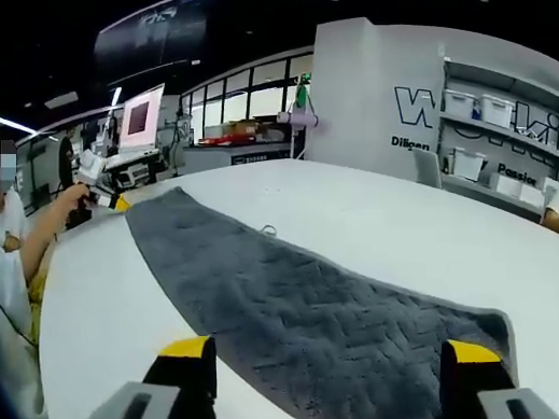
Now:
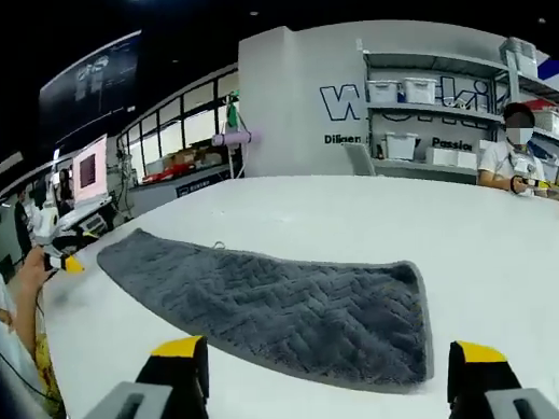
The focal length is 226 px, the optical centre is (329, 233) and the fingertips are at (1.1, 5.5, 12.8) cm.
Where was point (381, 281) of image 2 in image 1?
[468, 330]
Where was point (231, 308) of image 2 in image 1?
[273, 329]
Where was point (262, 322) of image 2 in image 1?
[318, 366]
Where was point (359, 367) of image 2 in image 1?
out of view
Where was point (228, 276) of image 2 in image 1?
[276, 276]
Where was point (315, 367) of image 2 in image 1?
out of view
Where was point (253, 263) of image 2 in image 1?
[312, 267]
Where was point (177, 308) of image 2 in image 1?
[197, 307]
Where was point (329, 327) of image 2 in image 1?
[409, 391]
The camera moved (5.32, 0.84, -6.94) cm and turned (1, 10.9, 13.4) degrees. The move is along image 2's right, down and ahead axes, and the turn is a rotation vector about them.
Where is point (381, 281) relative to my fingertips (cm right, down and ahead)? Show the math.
In image 1: (468, 330)
Lens distortion: too large to triangulate
Depth by eye ≈ 25.9 cm
Right of the camera ≈ 6.2 cm
Down from the camera ≈ 5.7 cm
Offset = (right, down, depth) − fingertips = (6.2, 5.7, 25.9) − (1.1, 5.5, 12.8) = (5.1, 0.2, 13.1) cm
Between the fingers? no
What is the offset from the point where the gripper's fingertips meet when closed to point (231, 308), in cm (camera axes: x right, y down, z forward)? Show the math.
In image 1: (273, 329)
Lens distortion: large, but it has little effect on this depth
Corrected for the turn = (273, 329) rotated by (-1, -10.9, -13.4) degrees = (251, 356)
Parallax in y = 356 − 308 = 48 px
Pixels from centre = 356 − 233 = 123 px
Depth = (focal length × move down − pixels from centre × move ahead) / parallax = (226 × 0.84 − 123 × (-6.94)) / 48 = (189.84 − (-853.62)) / 48 = 1043.46 / 48 = 21.7 cm
Right of the camera ≈ -10.6 cm
Down from the camera ≈ 8.0 cm
Offset = (right, down, depth) − fingertips = (-10.6, 8.0, 21.7) − (1.1, 5.5, 12.8) = (-11.7, 2.5, 8.9) cm
Between the fingers? no
